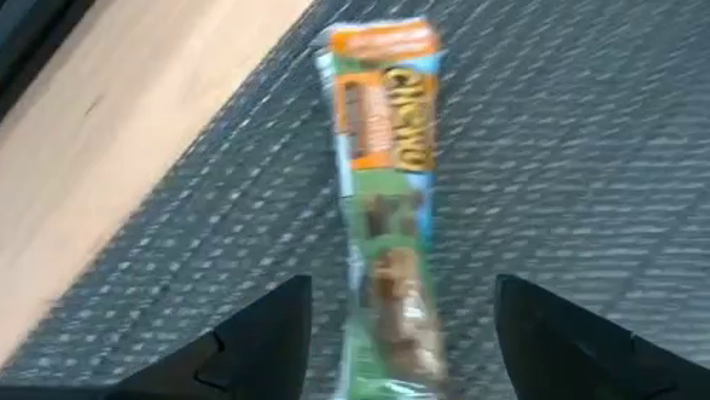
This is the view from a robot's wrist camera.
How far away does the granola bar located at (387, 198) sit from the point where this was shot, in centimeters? approx. 14.0 cm
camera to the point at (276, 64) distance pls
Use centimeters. approx. 15.9 cm
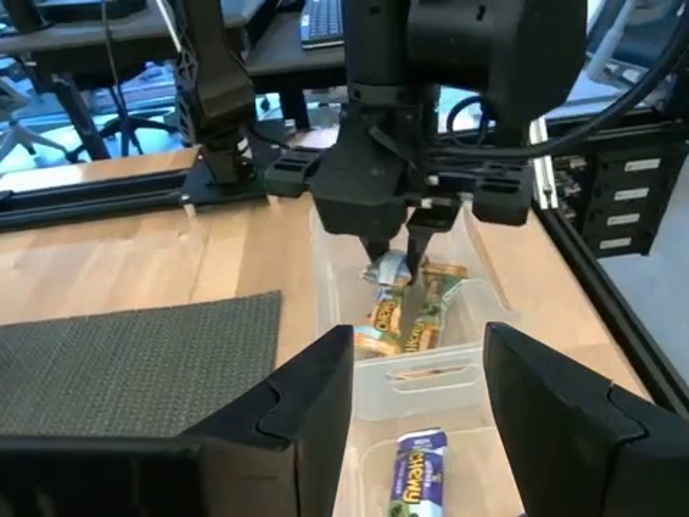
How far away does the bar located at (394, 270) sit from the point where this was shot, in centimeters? approx. 34.2 cm
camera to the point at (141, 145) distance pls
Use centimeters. approx. 277.3 cm
